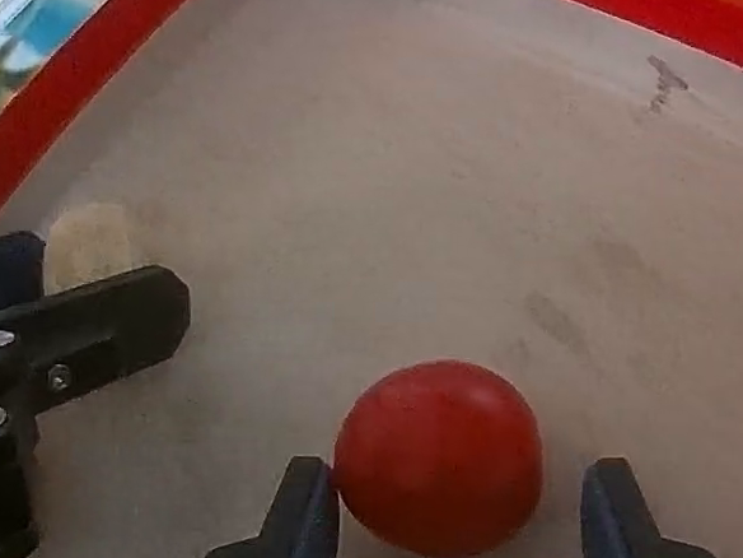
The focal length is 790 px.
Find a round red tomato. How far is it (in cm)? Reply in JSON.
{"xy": [438, 478], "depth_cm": 11.0}
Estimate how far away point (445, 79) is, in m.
0.183
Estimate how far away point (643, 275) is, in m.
0.150
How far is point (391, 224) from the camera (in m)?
0.165
